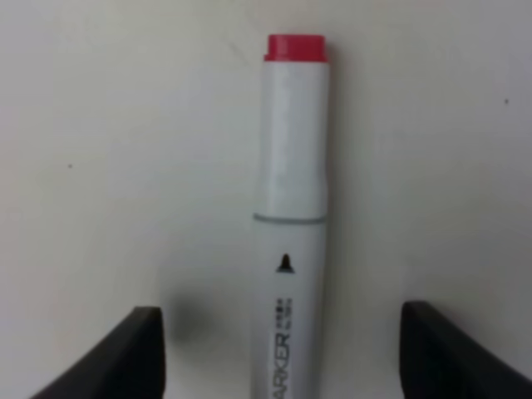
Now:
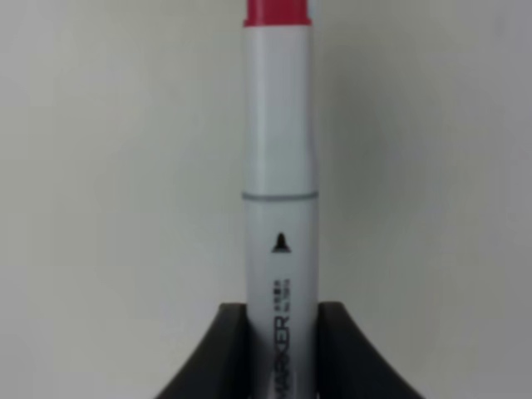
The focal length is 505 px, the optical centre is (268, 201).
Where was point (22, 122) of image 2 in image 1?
[70, 95]
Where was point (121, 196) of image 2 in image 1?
[196, 184]
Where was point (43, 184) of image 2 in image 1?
[100, 175]
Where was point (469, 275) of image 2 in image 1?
out of view
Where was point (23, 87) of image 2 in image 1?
[69, 49]
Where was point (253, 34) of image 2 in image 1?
moved
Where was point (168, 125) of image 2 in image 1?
[250, 82]
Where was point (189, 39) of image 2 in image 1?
out of view
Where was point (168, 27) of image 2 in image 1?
out of view
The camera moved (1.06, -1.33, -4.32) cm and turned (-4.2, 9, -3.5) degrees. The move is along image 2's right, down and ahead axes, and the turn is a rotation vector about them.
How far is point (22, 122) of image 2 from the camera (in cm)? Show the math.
Same point in image 1: (70, 95)
Lens distortion: small
With the camera's turn undone = (70, 95) rotated by (4.2, -9, 3.5) degrees = (-25, 30)
Disparity in y = 30 − 122 = -92 px
Pixels from centre = 30 − 201 = -171 px
Depth = (focal length × move down − pixels from centre × move ahead) / disparity = (505 × (-1.33) − (-171) × (-4.32)) / (-92) = (-671.65 − 738.72) / (-92) = -1410.37 / (-92) = 15.3 cm
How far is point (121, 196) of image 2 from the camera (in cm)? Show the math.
Same point in image 1: (196, 184)
Lens distortion: small
With the camera's turn undone = (196, 184) rotated by (4.2, -9, 3.5) degrees = (114, 138)
Disparity in y = 138 − 196 = -58 px
Pixels from centre = 138 − 201 = -63 px
Depth = (focal length × move down − pixels from centre × move ahead) / disparity = (505 × (-1.33) − (-63) × (-4.32)) / (-58) = (-671.65 − 272.16) / (-58) = -943.81 / (-58) = 16.3 cm
